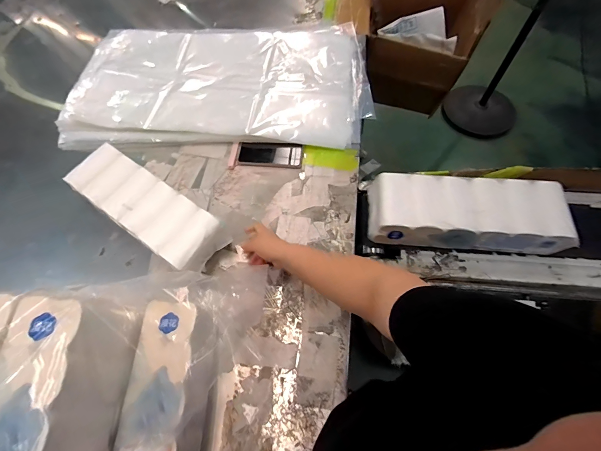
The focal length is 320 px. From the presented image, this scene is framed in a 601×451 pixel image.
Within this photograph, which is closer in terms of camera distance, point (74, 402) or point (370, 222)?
point (74, 402)

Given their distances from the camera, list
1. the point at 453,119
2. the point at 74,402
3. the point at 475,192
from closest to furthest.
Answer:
the point at 74,402, the point at 475,192, the point at 453,119

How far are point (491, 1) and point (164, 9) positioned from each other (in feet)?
3.599

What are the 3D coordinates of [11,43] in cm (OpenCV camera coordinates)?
(-102.2, -64.6, 112.9)

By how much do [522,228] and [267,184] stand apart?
55.9 cm

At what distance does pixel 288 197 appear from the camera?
2.567ft

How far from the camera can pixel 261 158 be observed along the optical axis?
2.730 ft

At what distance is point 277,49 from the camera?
983 millimetres

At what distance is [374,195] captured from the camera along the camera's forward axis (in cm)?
70.2

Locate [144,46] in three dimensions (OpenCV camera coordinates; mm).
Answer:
(-487, -559, 997)

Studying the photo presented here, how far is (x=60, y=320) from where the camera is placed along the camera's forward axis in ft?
1.360

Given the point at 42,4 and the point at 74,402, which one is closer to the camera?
the point at 74,402

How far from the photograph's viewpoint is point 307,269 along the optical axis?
55.5cm

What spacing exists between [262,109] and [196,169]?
0.242 m

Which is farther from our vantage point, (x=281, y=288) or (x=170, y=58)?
(x=170, y=58)

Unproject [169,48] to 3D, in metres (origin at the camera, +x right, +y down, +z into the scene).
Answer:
(-0.411, -0.556, 1.001)

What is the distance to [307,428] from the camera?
1.855 feet

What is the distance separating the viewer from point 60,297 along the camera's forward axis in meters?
0.425

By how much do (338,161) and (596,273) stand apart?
60.7 cm

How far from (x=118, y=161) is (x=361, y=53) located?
76.7 centimetres

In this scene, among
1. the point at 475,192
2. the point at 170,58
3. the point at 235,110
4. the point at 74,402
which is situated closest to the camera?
the point at 74,402

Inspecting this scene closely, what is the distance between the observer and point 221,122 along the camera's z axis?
2.859 feet

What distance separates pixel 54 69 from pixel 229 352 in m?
1.278
